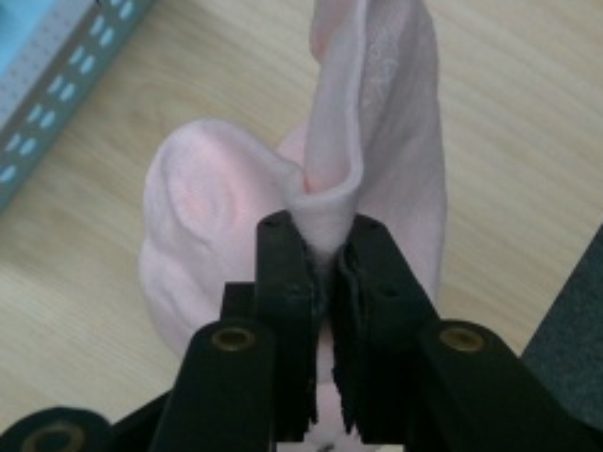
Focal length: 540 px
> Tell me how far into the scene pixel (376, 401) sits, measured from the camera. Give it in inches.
The depth is 3.1 in.
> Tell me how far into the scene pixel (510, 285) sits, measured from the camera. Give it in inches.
The depth is 10.5 in.
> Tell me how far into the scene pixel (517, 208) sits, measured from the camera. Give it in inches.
The depth is 10.5 in.
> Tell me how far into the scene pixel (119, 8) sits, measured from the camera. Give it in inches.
The depth is 8.8 in.
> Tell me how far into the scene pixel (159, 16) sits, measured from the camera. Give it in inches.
The depth is 10.0 in.
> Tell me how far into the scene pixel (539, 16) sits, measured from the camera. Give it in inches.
The depth is 10.5 in.
